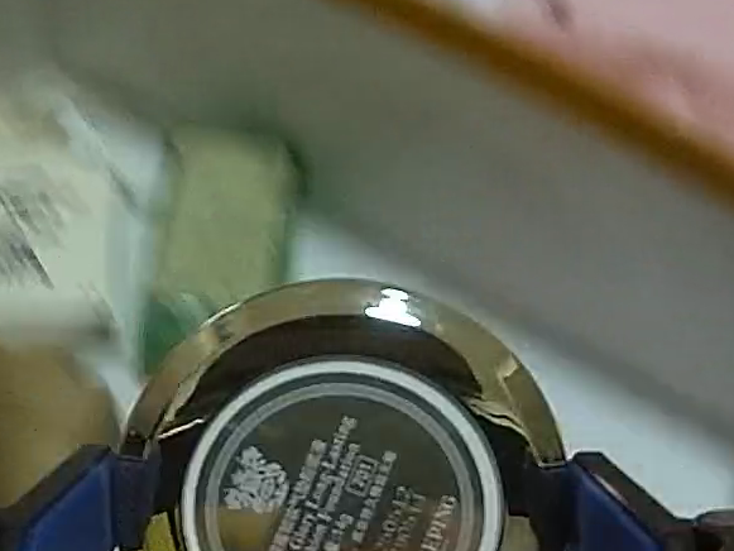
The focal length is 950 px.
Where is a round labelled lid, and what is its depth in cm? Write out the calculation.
Pixel: (349, 518)
Edges: (142, 488), (550, 493)
Size in the image = sqrt((550 - 142)^2 + (493 - 488)^2) = 408 px
Physical size: about 5.7 cm
Distance from the camera = focal length * physical size / size in the image = 950 * 5.7 / 408 = 13.3 cm
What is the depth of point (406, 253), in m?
0.31
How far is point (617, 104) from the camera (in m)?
0.23
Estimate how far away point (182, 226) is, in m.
0.29
